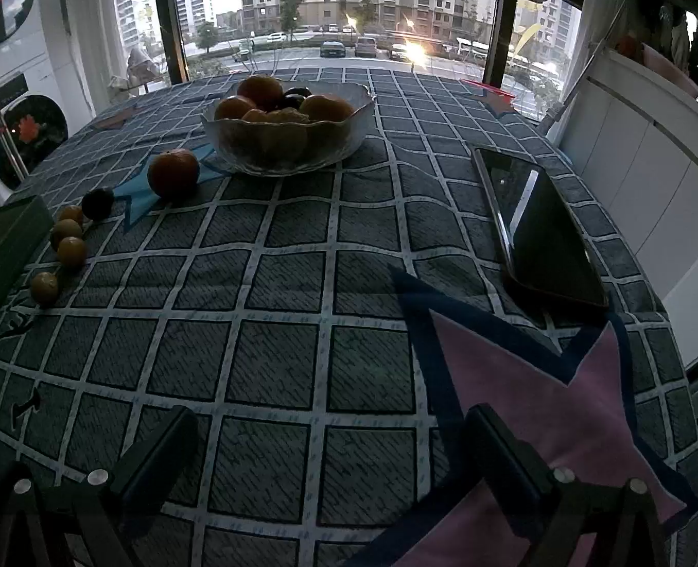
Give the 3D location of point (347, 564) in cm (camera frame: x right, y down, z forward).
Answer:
(0.1, 8.9, 7.2)

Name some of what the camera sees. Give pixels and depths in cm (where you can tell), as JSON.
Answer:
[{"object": "glass bowl", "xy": [285, 127]}, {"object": "black phone", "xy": [543, 225], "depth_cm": 17.8}, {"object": "small fruits", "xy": [72, 252], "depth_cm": 14.3}]

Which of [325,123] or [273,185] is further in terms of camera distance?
[273,185]

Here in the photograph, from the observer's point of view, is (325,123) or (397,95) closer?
(325,123)

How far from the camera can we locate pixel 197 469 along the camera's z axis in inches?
3.52

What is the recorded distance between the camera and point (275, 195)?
193 mm

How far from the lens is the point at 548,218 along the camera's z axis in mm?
184

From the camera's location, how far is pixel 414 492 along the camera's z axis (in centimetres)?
8.9

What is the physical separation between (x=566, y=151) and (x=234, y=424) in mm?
1974

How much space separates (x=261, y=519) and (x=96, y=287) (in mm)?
156

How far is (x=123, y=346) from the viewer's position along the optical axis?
120 millimetres

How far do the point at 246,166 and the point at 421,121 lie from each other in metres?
0.197

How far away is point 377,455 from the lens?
3.87 inches

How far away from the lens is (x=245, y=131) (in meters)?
0.169

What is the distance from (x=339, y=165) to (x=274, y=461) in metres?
0.195

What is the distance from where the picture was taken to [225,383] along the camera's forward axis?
4.42 inches

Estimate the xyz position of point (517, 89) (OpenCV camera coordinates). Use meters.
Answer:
(1.039, -1.220, 1.475)

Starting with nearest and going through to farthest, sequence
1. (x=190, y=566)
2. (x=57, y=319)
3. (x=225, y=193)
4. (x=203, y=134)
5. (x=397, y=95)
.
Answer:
(x=190, y=566), (x=57, y=319), (x=225, y=193), (x=203, y=134), (x=397, y=95)
